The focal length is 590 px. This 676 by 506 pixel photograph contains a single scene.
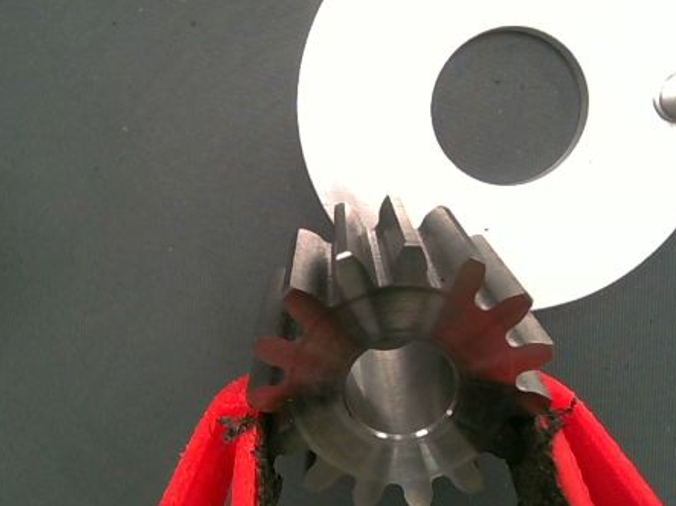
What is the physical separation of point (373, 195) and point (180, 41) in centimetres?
8.4

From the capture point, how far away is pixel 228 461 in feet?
0.261

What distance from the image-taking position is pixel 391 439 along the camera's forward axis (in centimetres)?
8.4

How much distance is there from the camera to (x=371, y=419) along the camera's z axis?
0.278 feet

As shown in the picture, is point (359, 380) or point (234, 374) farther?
point (234, 374)

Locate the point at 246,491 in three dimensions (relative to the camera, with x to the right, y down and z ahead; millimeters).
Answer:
(-11, 29, 70)

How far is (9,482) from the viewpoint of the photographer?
0.230 metres

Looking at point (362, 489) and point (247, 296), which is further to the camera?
point (247, 296)

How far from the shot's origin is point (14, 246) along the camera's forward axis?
0.214 meters

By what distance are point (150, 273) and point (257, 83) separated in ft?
0.256

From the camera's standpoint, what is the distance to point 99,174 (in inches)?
8.18

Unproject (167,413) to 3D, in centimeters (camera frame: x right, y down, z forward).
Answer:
(-6.5, 6.1, 22.2)

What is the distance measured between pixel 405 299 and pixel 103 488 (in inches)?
7.95

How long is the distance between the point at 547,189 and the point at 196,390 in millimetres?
144

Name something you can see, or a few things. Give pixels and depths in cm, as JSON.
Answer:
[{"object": "disc", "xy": [637, 203], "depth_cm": 19.2}]

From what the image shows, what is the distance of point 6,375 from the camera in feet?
0.730

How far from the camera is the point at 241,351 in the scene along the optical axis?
0.216 m

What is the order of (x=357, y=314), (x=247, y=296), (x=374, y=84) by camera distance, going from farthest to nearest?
(x=247, y=296)
(x=374, y=84)
(x=357, y=314)
